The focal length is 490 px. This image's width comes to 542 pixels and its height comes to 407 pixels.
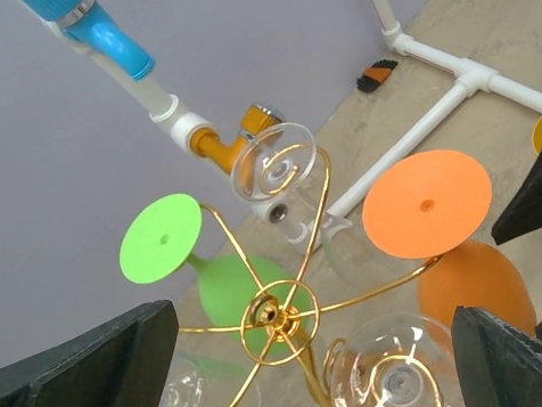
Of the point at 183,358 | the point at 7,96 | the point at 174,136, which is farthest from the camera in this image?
the point at 7,96

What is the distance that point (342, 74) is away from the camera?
0.845m

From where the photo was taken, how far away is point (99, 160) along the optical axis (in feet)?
2.164

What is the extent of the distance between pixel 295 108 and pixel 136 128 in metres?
0.263

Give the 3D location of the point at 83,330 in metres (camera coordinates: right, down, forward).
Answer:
(-0.265, 0.182, 0.734)

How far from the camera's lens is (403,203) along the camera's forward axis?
278 mm

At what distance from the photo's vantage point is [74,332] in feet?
2.386

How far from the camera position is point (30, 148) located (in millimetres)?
609

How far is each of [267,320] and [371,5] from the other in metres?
0.683

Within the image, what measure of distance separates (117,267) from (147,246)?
37.4 centimetres

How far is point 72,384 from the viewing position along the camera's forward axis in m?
0.094

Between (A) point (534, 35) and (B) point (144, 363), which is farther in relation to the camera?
(A) point (534, 35)

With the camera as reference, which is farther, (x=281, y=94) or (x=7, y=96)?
(x=281, y=94)

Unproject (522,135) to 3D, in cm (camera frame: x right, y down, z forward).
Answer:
(35.0, -9.6, 64.9)

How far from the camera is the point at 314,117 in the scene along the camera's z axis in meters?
0.843

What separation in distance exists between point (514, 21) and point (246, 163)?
633 millimetres

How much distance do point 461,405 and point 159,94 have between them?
0.386 metres

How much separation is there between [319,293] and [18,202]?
39.0 cm

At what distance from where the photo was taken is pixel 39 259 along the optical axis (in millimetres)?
659

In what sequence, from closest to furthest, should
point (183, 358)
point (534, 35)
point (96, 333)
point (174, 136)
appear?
point (96, 333) < point (183, 358) < point (174, 136) < point (534, 35)

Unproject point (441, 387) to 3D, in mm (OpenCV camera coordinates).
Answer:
(80, 86, 219)

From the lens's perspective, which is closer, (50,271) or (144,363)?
(144,363)

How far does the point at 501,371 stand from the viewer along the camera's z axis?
0.318ft
